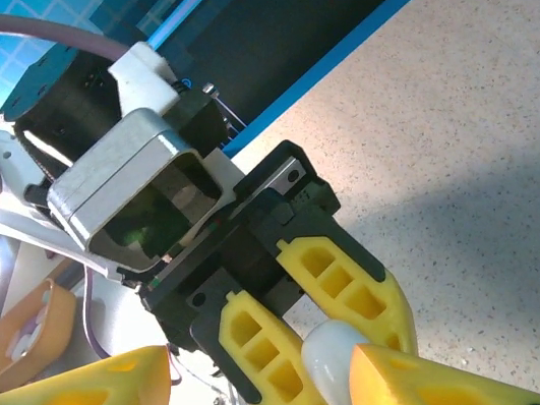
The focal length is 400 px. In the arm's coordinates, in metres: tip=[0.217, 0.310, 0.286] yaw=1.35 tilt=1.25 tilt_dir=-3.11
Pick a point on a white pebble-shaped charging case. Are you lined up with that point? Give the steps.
White pebble-shaped charging case: pixel (332, 360)
Spot straight below the gripper: (329, 397)
Gap right in the picture: about 0.003 m
Gap up in the picture: about 0.010 m
Picture right, in the arm's axes = (cos(yaw), sin(yaw)) = (cos(1.35), sin(1.35)) = (0.219, 0.976)
Picture up, in the arm's axes = (-sin(yaw), cos(yaw)) = (-0.976, 0.219)
Move = gap right * picture right + gap up * picture up = 0.003 * (0.219, 0.976) + 0.010 * (-0.976, 0.219) = (-0.009, 0.005) m
New position = tip + move = (0.217, 0.310) + (-0.009, 0.005) = (0.208, 0.315) m
Length of the move = sqrt((-0.009)^2 + 0.005^2) = 0.010 m
Lined up (within 0.02 m)? 0.010 < 0.02, so yes
